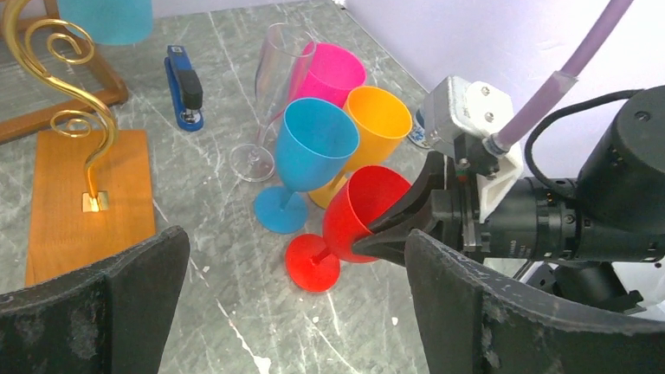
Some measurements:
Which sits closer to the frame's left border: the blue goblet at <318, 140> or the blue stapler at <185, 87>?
the blue stapler
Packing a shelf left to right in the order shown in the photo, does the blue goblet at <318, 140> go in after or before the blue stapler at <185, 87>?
after
